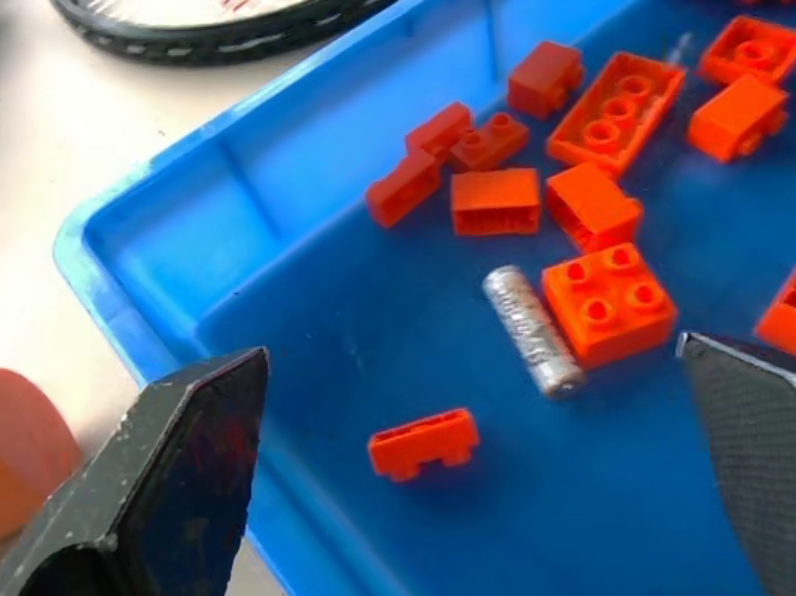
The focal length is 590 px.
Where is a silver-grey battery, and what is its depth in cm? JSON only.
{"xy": [554, 369], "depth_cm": 17.5}
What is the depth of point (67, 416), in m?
0.205
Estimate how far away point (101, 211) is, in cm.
17.2
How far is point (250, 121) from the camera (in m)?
0.187
